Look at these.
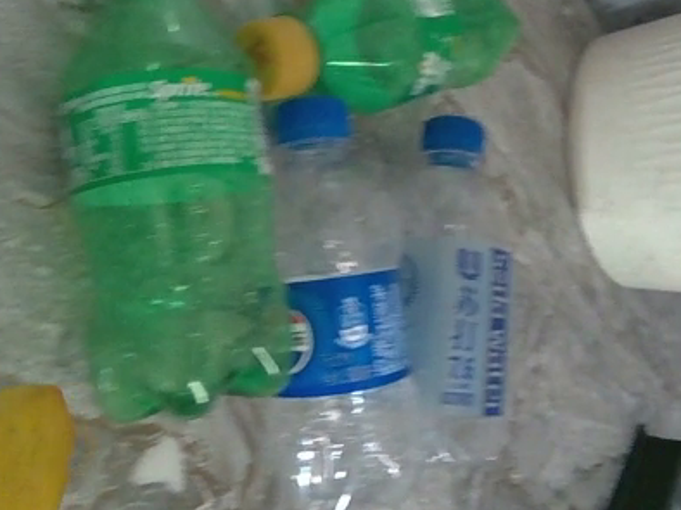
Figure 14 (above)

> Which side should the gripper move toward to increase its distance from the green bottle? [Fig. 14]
right
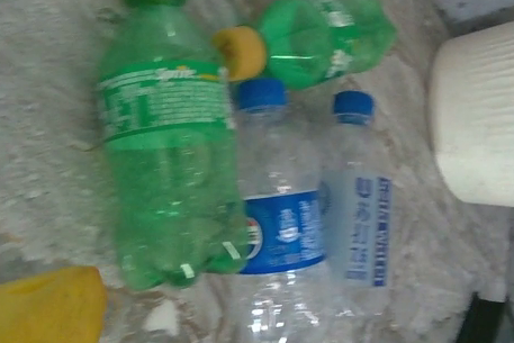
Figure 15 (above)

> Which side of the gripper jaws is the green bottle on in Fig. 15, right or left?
left
